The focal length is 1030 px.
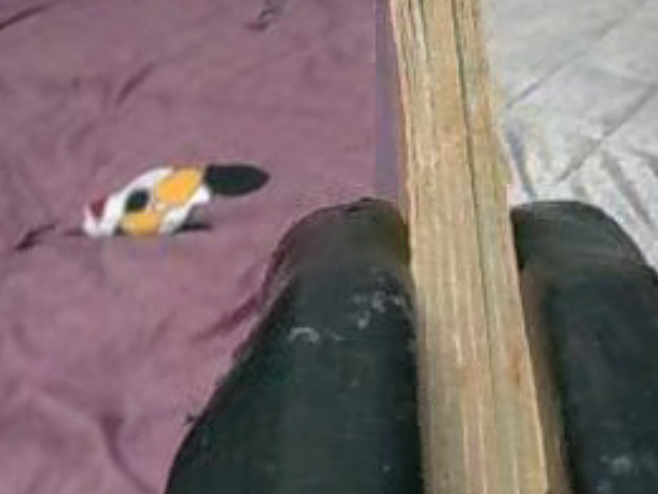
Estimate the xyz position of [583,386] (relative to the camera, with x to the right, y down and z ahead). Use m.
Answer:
(0.016, 0.009, 0.066)

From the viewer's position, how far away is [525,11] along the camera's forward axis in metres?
0.964

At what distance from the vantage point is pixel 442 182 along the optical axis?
9.1 centimetres

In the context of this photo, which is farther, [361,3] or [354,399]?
[361,3]

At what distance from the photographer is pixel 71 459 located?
57.3cm

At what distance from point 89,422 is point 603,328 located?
551mm

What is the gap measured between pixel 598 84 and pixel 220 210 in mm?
333

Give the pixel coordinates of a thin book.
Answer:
(439, 160)

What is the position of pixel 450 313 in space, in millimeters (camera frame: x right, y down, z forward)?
(9, 5, 80)

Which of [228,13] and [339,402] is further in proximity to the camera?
[228,13]

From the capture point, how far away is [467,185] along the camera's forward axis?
9.1 centimetres

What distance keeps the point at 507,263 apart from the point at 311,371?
0.080 feet

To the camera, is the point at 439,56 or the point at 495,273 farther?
the point at 439,56

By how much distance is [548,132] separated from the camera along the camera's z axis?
798 millimetres

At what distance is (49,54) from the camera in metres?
1.003

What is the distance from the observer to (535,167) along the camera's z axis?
0.764 m

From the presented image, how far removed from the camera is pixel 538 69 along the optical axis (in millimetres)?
874

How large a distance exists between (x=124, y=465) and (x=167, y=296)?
141 millimetres
